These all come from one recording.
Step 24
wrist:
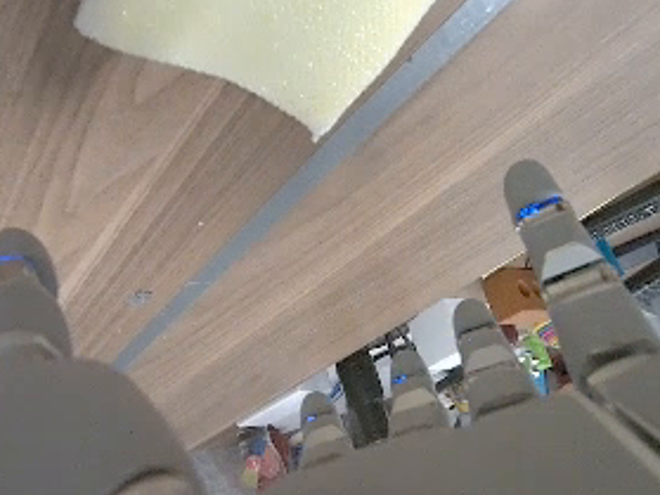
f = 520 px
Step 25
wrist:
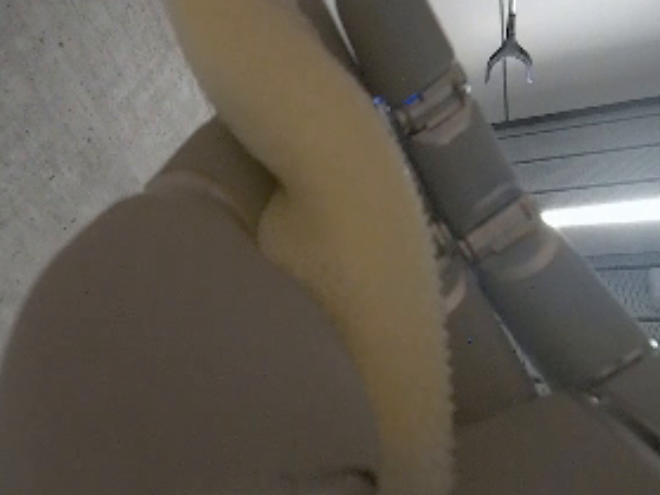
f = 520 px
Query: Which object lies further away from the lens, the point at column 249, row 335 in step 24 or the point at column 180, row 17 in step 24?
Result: The point at column 249, row 335 in step 24
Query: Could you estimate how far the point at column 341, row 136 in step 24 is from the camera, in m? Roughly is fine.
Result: 0.26 m
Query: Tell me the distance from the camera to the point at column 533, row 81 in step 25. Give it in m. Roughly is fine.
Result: 2.34 m
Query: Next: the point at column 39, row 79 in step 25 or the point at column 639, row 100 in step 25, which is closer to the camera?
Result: The point at column 39, row 79 in step 25
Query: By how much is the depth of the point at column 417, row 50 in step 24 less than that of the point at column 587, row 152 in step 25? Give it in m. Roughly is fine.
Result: 1.91 m
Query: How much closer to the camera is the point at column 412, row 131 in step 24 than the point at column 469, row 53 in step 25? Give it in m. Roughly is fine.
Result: 2.04 m
